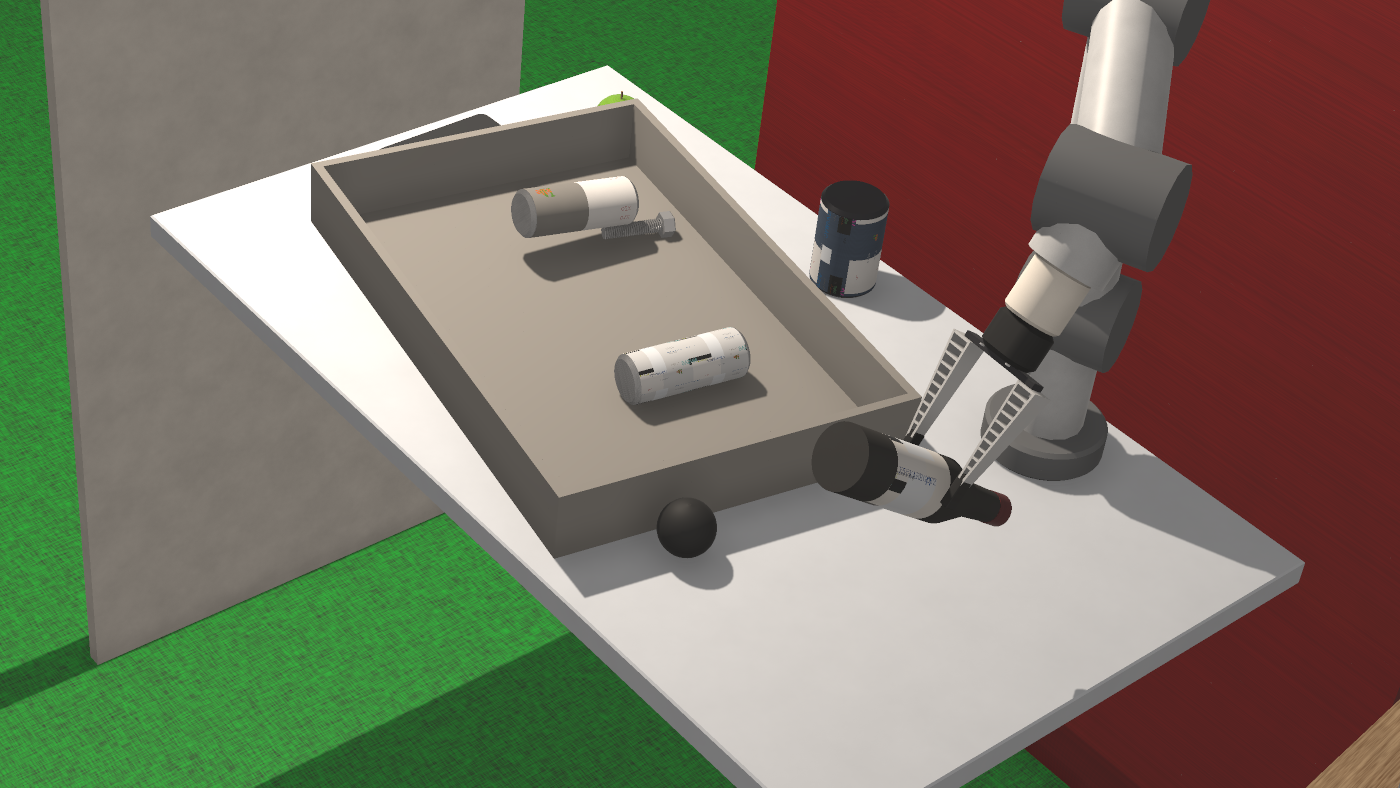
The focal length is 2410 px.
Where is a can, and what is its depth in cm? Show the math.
Position in the image: (849, 238)
Opposite edges: (815, 233), (882, 244)
Size in the image = √((882 − 815)² + (244 − 233)²) = 68 px
Physical size ≈ 7.2 cm
Distance from the camera = focal length × physical size / size in the image = 2410 × 7.2 / 68 = 255.2 cm
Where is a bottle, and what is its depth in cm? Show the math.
Position in the image: (898, 476)
Opposite edges: (901, 513), (923, 448)
Size in the image = √((923 − 901)² + (513 − 448)²) = 69 px
Physical size ≈ 5.7 cm
Distance from the camera = focal length × physical size / size in the image = 2410 × 5.7 / 69 = 199.1 cm
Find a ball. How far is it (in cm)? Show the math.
Position in the image: (686, 527)
Opposite edges: (673, 501), (700, 554)
Size in the image = √((700 − 673)² + (554 − 501)²) = 59 px
Physical size ≈ 5.6 cm
Distance from the camera = focal length × physical size / size in the image = 2410 × 5.6 / 59 = 228.7 cm
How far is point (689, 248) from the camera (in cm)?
266.7
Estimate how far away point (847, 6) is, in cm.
303.4
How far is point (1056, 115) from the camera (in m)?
2.81
